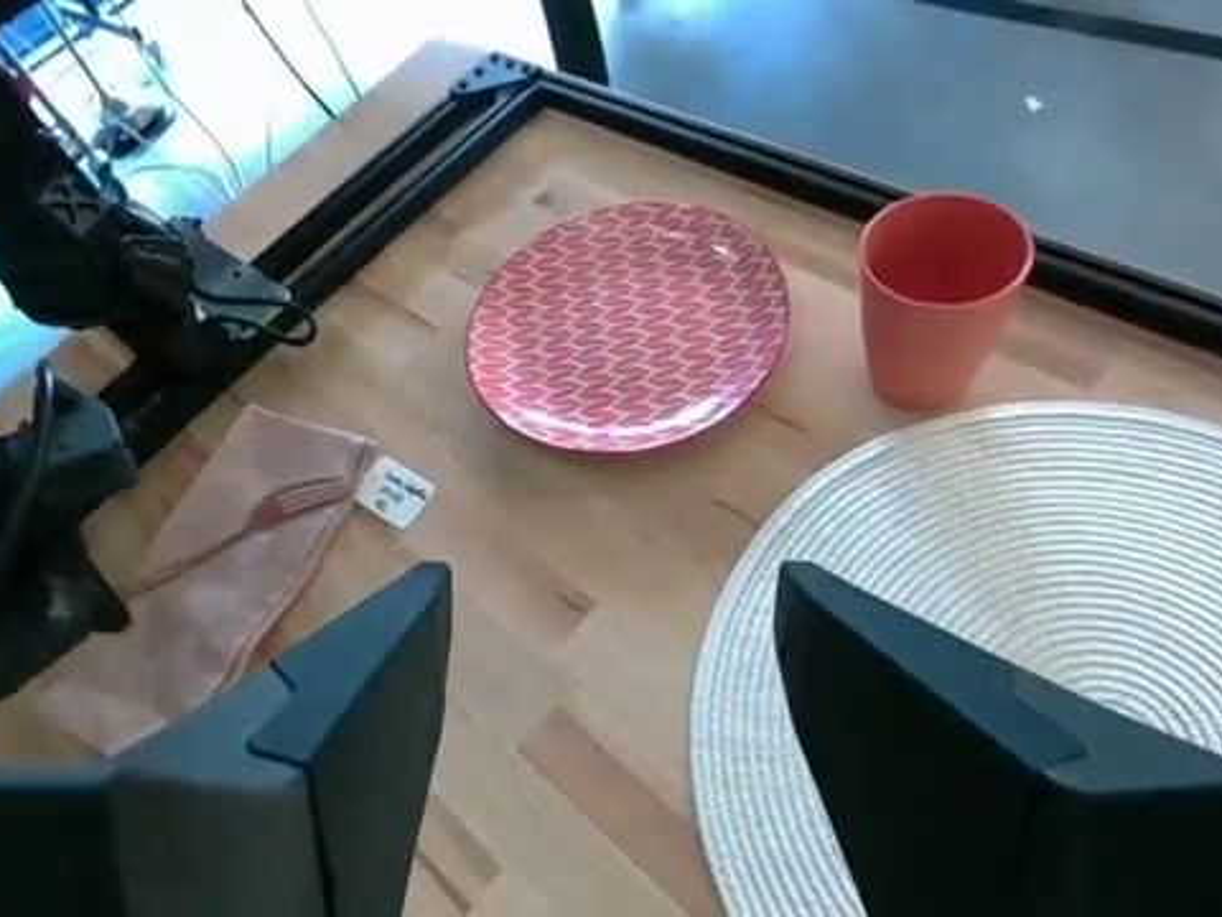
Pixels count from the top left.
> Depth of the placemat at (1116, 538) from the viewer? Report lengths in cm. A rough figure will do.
About 41 centimeters from the camera.
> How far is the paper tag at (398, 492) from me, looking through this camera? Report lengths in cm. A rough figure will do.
53 centimeters from the camera.
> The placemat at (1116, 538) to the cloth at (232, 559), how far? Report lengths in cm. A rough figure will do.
Approximately 51 centimeters.
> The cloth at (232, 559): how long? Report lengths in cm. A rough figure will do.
around 24 centimeters
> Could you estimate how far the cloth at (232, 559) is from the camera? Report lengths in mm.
That's 537 millimeters.
